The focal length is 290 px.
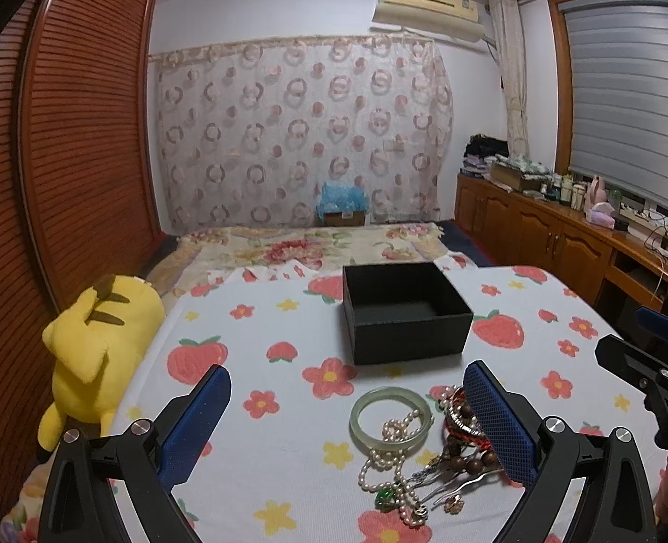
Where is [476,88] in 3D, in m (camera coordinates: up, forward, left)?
(1.544, 1.820, -1.156)

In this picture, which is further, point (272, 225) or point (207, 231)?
point (272, 225)

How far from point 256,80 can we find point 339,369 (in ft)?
7.068

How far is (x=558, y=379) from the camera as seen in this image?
23.8 centimetres

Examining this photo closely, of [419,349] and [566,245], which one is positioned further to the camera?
[566,245]

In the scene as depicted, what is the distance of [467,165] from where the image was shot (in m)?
2.104

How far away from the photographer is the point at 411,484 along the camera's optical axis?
169mm

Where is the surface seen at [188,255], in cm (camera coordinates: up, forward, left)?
(7.7, 115.1, 64.3)

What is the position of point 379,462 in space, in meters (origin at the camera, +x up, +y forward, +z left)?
(-0.150, 0.187, -0.035)

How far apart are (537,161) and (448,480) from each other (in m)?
2.284

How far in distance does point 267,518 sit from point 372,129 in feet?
7.392

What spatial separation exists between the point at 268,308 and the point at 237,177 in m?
1.915

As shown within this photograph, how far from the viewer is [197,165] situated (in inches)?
76.13

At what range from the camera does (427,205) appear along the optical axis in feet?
7.200

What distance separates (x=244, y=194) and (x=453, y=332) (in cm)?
209.6

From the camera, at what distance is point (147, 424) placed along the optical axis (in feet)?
0.200

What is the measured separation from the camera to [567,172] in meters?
1.421

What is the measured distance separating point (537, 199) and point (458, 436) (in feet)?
5.774

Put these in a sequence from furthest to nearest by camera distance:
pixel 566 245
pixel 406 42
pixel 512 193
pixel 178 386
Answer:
pixel 406 42 → pixel 512 193 → pixel 566 245 → pixel 178 386

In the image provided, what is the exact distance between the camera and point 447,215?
232.9cm

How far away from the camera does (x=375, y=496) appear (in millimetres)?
165

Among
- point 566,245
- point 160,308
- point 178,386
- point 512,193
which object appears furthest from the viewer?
point 512,193
